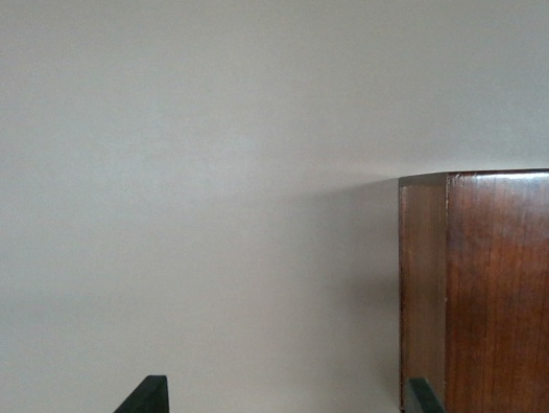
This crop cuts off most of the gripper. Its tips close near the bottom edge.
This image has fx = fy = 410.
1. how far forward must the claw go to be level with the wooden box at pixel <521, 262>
about 19.8 cm
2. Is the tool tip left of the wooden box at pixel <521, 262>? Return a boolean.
true
